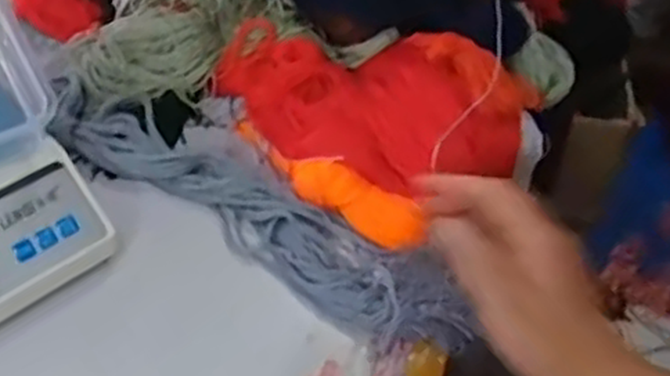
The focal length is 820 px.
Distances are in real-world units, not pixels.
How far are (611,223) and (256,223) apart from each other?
2.881 feet

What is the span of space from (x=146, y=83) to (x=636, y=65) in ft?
3.460

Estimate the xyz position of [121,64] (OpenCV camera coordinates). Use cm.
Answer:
(-16.8, -9.7, 63.1)

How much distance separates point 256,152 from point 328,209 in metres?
0.085

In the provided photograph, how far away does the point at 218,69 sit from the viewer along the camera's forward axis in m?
0.634

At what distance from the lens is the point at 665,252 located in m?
1.311

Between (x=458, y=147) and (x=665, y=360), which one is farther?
(x=665, y=360)

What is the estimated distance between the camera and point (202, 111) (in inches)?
25.74

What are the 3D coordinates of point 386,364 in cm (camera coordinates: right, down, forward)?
(3.2, 11.1, 52.5)

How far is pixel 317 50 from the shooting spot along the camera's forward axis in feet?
2.055

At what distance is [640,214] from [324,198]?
855 mm

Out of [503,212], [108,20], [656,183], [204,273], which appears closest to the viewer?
[503,212]

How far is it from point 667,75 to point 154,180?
107.3cm

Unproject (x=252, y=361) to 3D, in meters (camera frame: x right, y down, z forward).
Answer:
(-0.054, 0.113, 0.531)

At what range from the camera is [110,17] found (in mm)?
646

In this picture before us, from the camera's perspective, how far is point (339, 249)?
0.579 metres

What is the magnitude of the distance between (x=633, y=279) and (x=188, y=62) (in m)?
0.947

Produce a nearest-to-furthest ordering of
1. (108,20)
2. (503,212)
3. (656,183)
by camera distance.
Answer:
(503,212), (108,20), (656,183)

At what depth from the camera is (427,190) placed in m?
0.481

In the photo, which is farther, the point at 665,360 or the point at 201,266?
the point at 665,360

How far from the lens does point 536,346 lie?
44.3 cm

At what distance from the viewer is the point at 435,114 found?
1.901 feet

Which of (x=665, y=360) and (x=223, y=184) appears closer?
(x=223, y=184)
